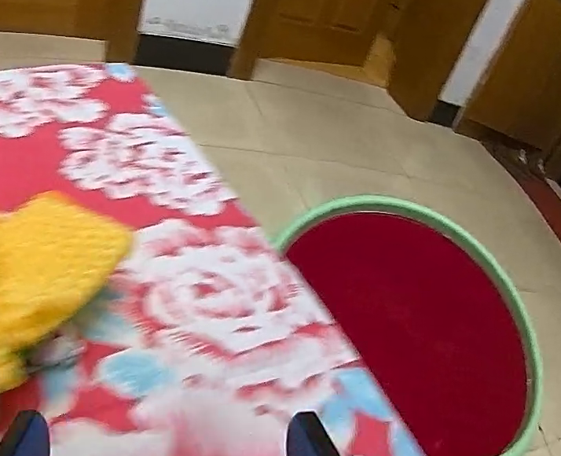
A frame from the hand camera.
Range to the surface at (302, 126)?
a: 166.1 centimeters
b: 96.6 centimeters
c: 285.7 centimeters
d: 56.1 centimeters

a: 166.1 centimeters

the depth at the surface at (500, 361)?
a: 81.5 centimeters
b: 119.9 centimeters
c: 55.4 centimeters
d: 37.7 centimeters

d: 37.7 centimeters

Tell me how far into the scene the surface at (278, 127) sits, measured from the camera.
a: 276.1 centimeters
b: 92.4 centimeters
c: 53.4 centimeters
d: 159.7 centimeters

d: 159.7 centimeters

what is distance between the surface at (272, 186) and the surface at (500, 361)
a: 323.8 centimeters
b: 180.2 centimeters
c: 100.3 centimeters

c: 100.3 centimeters

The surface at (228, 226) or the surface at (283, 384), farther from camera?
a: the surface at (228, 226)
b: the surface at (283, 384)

a: the surface at (228, 226)

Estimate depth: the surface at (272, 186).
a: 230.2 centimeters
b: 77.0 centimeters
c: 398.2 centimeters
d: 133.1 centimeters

d: 133.1 centimeters

